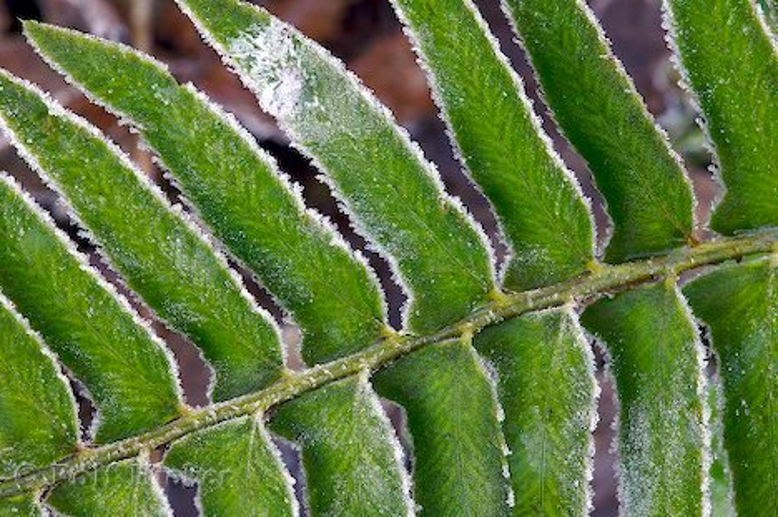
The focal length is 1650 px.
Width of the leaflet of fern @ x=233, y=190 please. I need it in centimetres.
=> 1.0 cm
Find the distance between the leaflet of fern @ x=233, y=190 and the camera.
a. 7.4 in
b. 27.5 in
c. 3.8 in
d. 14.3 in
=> a
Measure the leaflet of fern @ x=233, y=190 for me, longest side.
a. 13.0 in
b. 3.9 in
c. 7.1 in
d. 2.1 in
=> d
